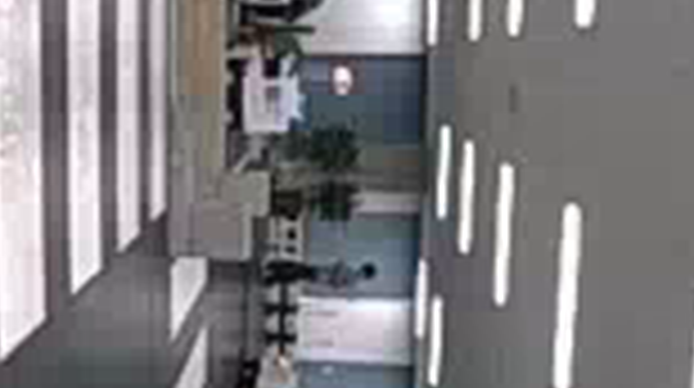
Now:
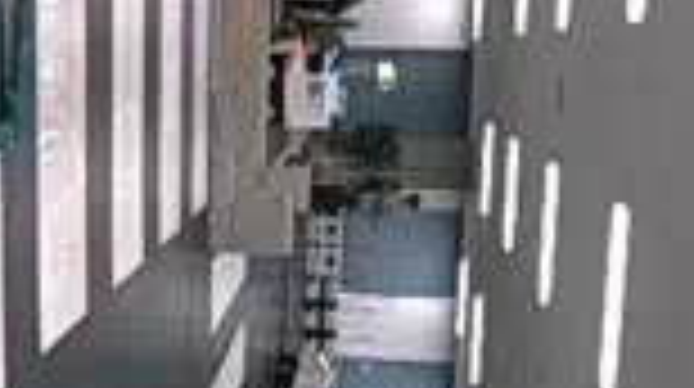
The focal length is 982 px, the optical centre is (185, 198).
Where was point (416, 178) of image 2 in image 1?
[375, 181]
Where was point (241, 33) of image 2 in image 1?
[197, 39]
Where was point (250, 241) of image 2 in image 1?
[209, 245]
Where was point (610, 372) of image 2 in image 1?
[564, 371]
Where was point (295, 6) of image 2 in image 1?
[252, 12]
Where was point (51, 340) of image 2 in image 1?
[9, 345]
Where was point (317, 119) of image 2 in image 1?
[276, 124]
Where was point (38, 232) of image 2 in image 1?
out of view
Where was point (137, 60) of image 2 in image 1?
[93, 67]
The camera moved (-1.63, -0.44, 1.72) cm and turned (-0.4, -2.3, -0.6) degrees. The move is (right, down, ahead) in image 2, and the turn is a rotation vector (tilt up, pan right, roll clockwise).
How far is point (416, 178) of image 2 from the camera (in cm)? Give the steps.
In image 1: (375, 181)
Lens distortion: small
With the camera's turn undone = (375, 181) rotated by (0.4, 2.3, 0.6) degrees = (416, 176)
Shift in y = 176 − 178 = -2 px, too small to triangulate
Depth by eye ≈ 1346.1 cm
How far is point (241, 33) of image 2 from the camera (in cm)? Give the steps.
In image 1: (197, 39)
Lens distortion: small
With the camera's turn undone = (197, 39) rotated by (0.4, 2.3, 0.6) degrees = (238, 32)
Shift in x = 238 − 241 = -3 px, too small to triangulate
Depth by eye ≈ 715.3 cm
